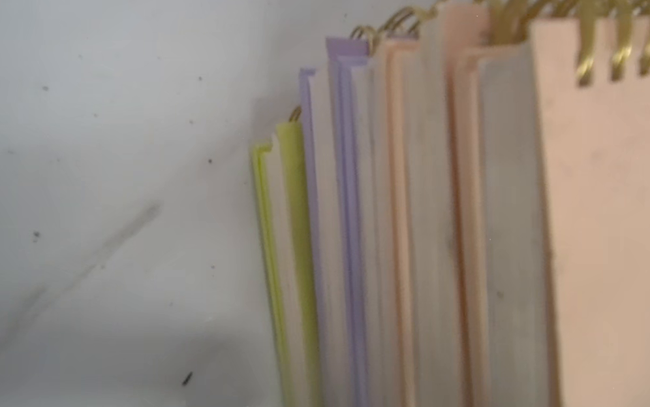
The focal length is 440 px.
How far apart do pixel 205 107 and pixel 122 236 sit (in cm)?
3.3

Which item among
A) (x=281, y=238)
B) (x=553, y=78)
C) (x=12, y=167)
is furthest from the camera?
(x=281, y=238)

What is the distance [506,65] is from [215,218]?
7.0 cm

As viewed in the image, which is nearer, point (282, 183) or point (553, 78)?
point (553, 78)

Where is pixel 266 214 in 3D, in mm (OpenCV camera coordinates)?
(-15, 3, 106)

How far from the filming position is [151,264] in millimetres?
95

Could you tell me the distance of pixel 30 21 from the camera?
8.1 cm

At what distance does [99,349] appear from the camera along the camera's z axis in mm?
90

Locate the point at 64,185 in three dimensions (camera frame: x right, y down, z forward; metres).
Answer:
(-0.052, -0.003, 0.085)

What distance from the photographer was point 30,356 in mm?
83

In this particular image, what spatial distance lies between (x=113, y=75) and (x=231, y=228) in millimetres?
40

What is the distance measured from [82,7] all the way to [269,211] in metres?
0.055

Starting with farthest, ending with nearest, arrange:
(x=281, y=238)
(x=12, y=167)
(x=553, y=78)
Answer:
(x=281, y=238)
(x=12, y=167)
(x=553, y=78)

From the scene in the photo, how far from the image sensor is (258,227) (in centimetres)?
10.9

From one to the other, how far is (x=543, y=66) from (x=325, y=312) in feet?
0.204

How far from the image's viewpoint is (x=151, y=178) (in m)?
0.094

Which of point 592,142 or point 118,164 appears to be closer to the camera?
point 592,142

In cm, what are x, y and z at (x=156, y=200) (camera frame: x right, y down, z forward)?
(-3.7, -0.1, 9.5)

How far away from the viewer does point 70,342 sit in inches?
3.43

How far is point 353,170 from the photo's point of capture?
3.26 inches

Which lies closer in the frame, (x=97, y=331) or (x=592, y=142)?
(x=592, y=142)

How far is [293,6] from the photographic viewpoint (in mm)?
112
